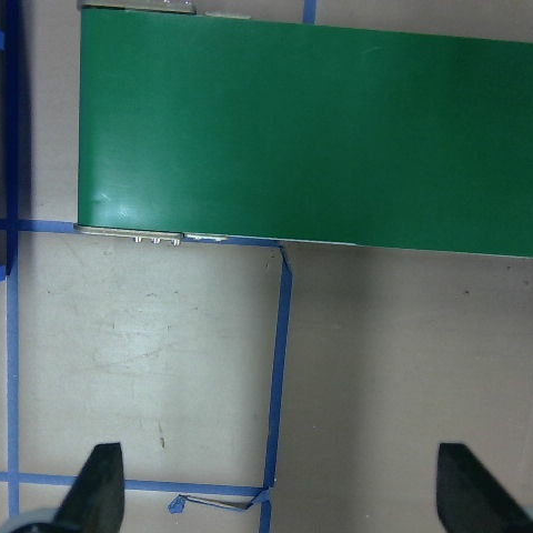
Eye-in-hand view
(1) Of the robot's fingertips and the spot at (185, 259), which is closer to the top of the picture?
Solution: The spot at (185, 259)
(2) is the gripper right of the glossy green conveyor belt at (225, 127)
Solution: Yes
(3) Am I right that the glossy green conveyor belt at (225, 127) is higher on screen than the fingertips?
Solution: Yes
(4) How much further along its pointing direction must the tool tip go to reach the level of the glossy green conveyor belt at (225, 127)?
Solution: About 225 millimetres
